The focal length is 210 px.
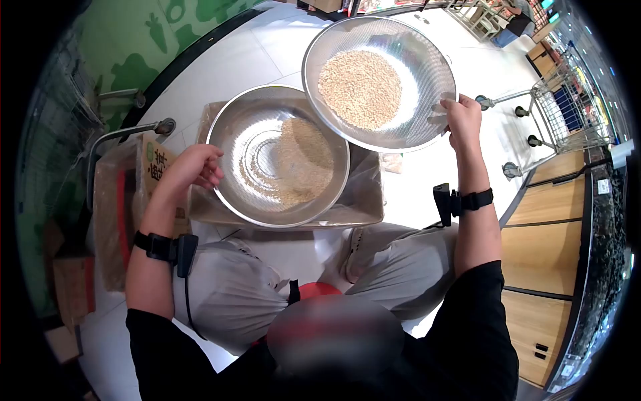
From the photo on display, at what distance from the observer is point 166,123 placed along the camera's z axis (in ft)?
2.31

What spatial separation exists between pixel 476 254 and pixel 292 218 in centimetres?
41.5

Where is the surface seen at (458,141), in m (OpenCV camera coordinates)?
(0.205, -0.094, 0.264)

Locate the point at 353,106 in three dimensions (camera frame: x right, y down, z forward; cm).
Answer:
(5.0, -18.3, 36.1)

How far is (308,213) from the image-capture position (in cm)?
51.5

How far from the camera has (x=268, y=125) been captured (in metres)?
0.55

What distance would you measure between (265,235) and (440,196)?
0.66 metres

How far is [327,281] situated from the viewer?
2.545 ft

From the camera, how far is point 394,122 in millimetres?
369

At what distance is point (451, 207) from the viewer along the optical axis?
11.47 inches

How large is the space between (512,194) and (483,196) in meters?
1.28

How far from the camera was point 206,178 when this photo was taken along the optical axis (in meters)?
0.35

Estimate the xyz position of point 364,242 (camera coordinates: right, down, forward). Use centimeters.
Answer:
(12.8, 14.2, 70.0)

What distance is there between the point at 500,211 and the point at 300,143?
1.22m

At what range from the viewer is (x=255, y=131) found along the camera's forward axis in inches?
20.59

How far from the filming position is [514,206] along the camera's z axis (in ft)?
2.89
